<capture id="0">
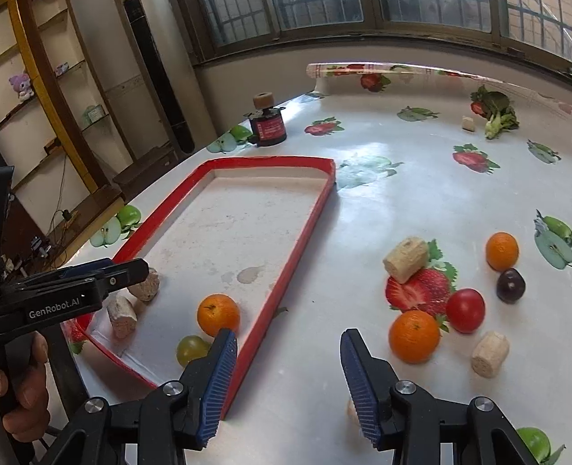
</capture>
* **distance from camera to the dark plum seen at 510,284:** 16.6 cm
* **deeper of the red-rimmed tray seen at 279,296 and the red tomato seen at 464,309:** the red-rimmed tray
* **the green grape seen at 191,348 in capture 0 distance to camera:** 18.5 cm
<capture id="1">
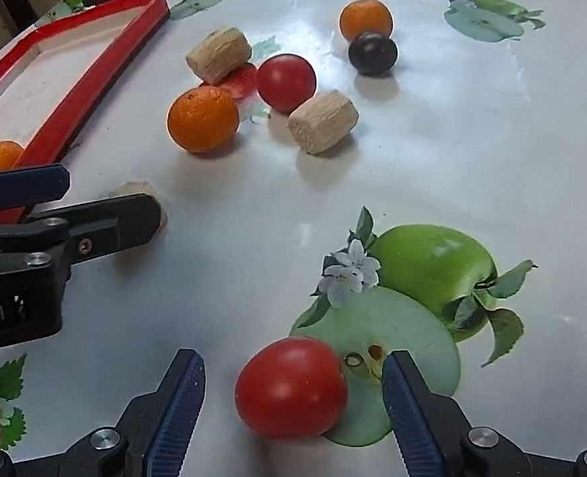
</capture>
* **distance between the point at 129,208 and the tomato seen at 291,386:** 8.2 cm
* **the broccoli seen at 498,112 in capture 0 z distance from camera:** 38.7 cm
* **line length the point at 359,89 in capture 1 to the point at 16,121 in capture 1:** 28.8 cm
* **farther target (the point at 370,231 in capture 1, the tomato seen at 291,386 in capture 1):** the point at 370,231 in capture 1
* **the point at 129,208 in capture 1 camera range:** 13.6 cm
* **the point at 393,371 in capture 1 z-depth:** 10.2 cm
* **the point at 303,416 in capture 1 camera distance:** 10.5 cm
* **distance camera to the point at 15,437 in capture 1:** 12.7 cm
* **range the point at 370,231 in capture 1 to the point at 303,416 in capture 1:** 8.2 cm
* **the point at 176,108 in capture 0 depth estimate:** 172.3 cm
